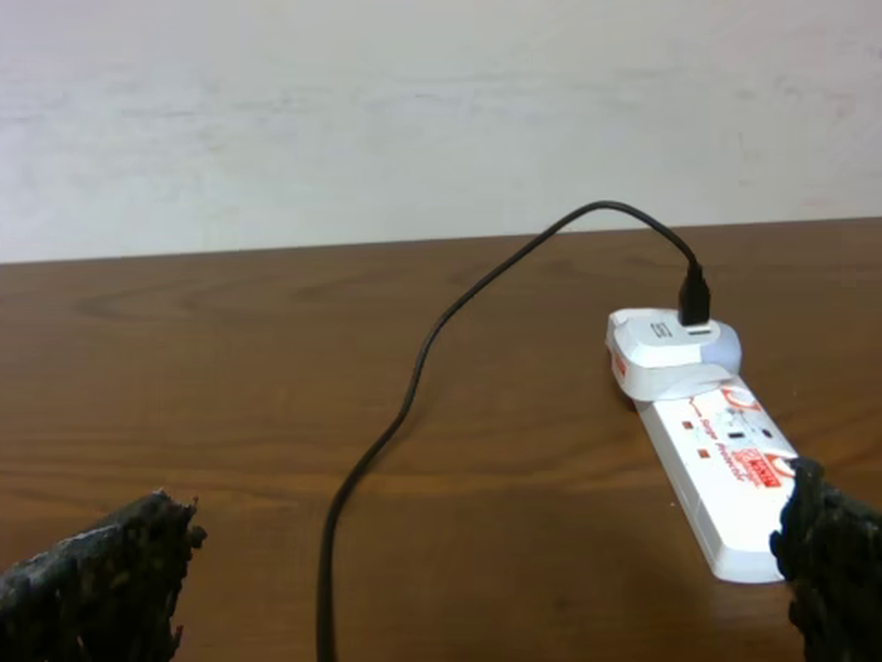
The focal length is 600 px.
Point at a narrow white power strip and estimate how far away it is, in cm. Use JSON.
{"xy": [721, 444], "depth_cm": 30.9}
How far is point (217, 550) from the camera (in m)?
0.30
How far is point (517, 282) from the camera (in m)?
0.53
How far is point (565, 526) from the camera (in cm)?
29.9
